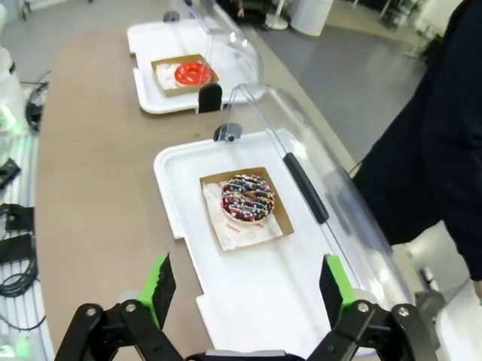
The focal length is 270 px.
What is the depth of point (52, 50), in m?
1.919
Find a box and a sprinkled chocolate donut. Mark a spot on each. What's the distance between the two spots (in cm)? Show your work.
Box: pixel (266, 229), depth ≈ 47.2 cm
Sprinkled chocolate donut: pixel (248, 197), depth ≈ 47.7 cm
Difference in the image plane ≈ 6.5 cm
Depth difference = 47.7 − 47.2 = 0.5 cm
Distance = √(difference in the image plane² + depth difference²) = √(6.5² + 0.5²) = 6.5 cm
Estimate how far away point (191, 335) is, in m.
0.364
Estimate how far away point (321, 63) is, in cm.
264.5
